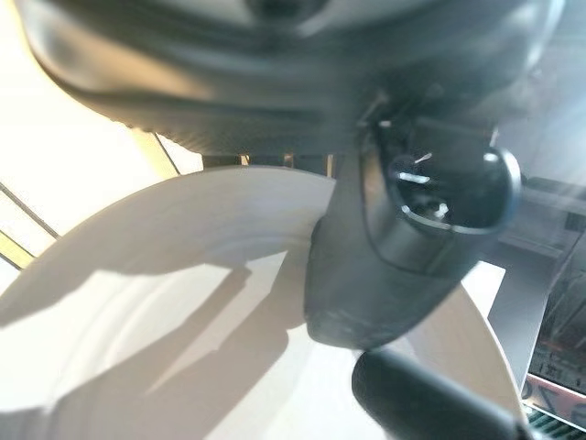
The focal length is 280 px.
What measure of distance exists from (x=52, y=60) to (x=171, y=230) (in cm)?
6.2

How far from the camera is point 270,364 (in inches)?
4.51

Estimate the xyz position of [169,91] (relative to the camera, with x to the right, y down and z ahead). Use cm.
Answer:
(-3.9, -4.1, 8.1)

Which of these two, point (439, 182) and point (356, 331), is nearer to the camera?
point (439, 182)

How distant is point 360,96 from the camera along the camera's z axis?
73mm

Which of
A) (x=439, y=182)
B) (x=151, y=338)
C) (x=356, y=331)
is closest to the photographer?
(x=439, y=182)

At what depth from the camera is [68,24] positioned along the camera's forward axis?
7.0 cm

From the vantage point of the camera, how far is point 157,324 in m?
0.11

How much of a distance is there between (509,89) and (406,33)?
0.126 ft

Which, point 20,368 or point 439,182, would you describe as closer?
point 439,182

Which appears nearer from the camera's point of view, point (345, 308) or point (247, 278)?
point (345, 308)

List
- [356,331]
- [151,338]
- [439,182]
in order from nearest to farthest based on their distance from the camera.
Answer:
[439,182]
[356,331]
[151,338]

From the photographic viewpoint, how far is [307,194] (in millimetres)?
116

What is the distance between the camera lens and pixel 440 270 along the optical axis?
0.06 metres

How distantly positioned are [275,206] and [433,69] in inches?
2.85

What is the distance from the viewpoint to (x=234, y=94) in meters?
0.08

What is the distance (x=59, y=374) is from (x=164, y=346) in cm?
3.2

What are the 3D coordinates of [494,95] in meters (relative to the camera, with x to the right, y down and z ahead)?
(0.055, -0.039, 0.079)

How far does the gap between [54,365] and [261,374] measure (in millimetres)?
70

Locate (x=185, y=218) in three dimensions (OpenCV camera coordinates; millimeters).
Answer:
(-48, -5, 110)

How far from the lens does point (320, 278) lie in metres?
0.08

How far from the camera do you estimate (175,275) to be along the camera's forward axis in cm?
11.5

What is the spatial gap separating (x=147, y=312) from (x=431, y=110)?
4.67 inches
